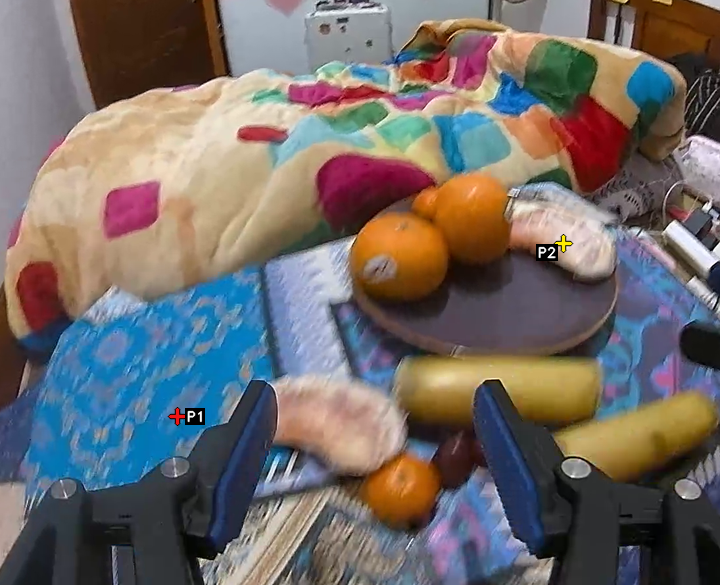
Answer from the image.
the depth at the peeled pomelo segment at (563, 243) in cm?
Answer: 26.9 cm
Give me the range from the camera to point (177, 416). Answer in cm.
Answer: 22.7 cm
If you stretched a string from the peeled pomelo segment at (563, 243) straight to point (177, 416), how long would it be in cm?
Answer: 29.0 cm
